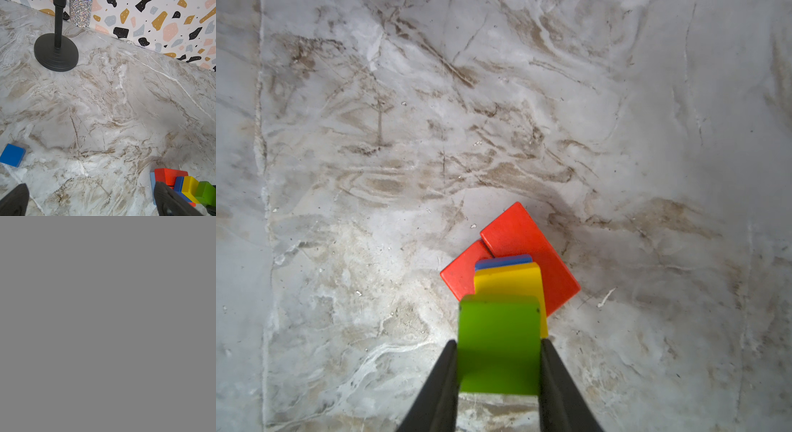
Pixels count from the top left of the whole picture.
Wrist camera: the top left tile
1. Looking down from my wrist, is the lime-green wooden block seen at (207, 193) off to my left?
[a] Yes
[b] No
[b] No
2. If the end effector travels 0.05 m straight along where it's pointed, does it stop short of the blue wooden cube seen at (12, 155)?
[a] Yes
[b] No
[a] Yes
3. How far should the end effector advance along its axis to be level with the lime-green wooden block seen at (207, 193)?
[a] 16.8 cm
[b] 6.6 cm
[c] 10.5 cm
[b] 6.6 cm
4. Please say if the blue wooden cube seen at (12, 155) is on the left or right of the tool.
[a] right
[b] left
[b] left
